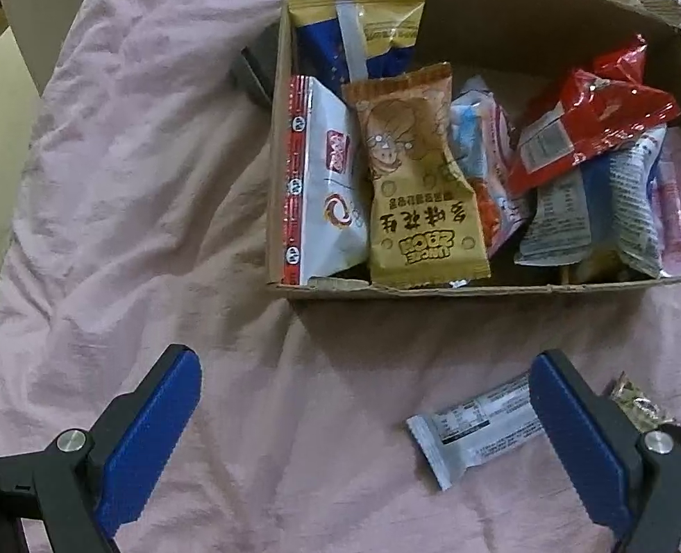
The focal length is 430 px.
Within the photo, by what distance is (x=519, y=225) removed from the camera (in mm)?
229

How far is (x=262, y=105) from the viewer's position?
11.85 inches

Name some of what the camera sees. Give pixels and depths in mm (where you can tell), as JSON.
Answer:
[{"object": "pink bedspread", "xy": [195, 205], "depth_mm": 264}, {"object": "cardboard box", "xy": [500, 290]}, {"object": "grey-and-red snack bar", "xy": [473, 431], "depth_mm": 203}]

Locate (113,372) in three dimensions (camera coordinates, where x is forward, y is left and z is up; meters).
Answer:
(0.205, 0.123, -0.054)

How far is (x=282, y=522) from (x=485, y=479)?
0.106 m

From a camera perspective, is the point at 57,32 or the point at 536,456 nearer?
the point at 536,456

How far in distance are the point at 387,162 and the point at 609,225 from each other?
5.15 inches

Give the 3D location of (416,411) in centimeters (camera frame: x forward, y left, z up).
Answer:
(21.7, -3.9, -7.2)

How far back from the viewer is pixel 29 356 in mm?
200

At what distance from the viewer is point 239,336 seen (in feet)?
0.742

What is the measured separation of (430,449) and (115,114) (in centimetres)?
32.3

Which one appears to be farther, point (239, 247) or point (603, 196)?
point (239, 247)

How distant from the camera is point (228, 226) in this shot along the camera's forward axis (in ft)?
0.859

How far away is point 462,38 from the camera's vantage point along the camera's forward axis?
0.250 meters

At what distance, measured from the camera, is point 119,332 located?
0.698 feet

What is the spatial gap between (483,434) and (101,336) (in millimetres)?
210

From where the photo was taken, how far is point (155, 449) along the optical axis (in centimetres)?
8.5
